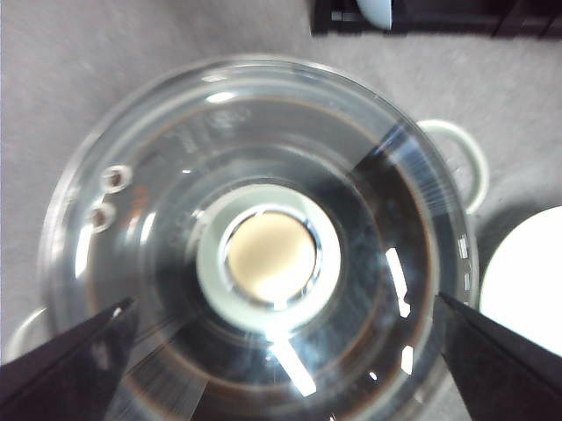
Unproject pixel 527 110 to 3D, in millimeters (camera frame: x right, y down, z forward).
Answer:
(238, -101, 406)

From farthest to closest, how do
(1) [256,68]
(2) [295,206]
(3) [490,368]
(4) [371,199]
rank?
(4) [371,199]
(1) [256,68]
(2) [295,206]
(3) [490,368]

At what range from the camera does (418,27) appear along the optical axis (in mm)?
402

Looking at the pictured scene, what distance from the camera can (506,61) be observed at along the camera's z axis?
0.41m

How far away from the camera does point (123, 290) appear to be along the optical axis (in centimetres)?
25.9

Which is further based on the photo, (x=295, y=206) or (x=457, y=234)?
(x=457, y=234)

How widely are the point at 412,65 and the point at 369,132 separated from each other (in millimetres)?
188

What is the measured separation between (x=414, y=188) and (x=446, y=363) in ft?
0.54

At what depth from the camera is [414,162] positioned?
0.26 metres

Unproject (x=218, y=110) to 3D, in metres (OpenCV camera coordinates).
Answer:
(-0.047, -0.063, 0.252)

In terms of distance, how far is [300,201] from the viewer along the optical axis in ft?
0.64

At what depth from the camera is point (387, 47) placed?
407 millimetres

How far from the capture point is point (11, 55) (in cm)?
38.3

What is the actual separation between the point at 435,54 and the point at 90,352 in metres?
0.42

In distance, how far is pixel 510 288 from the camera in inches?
14.78

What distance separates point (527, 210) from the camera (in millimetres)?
391

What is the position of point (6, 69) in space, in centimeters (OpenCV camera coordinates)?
(-27.3, -13.4, 38.0)

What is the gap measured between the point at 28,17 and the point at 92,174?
0.27m

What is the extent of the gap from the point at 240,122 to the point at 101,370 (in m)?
0.20

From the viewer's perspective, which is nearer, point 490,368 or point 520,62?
point 490,368

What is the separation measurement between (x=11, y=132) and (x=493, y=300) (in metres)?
0.47

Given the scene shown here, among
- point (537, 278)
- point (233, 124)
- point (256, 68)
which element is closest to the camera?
point (256, 68)

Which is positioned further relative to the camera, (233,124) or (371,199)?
(371,199)
